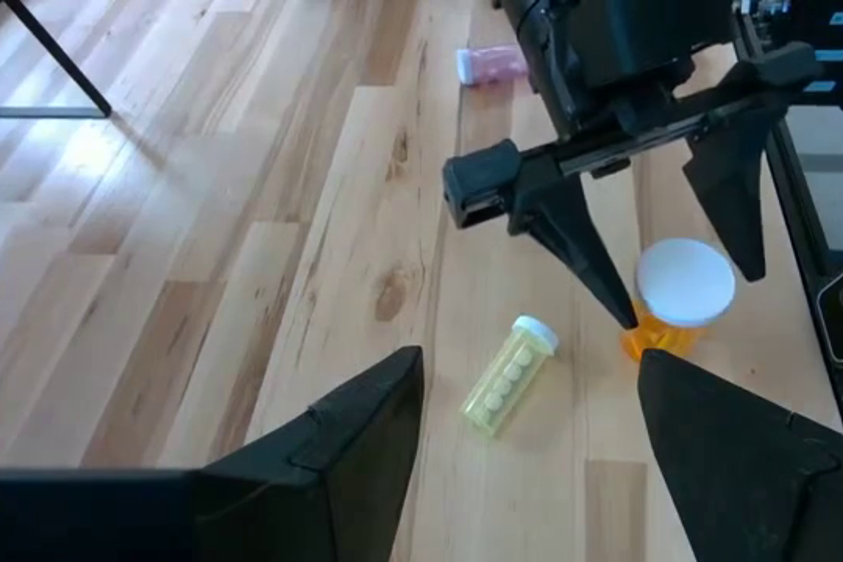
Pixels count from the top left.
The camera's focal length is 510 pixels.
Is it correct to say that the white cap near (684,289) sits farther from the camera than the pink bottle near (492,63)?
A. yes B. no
B. no
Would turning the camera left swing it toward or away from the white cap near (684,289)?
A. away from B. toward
A. away from
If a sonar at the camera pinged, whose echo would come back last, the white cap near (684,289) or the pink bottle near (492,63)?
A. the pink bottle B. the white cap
A. the pink bottle
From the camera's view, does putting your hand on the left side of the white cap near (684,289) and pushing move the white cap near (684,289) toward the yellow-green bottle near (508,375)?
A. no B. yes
A. no
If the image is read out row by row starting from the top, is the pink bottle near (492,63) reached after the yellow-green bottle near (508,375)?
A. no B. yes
A. no
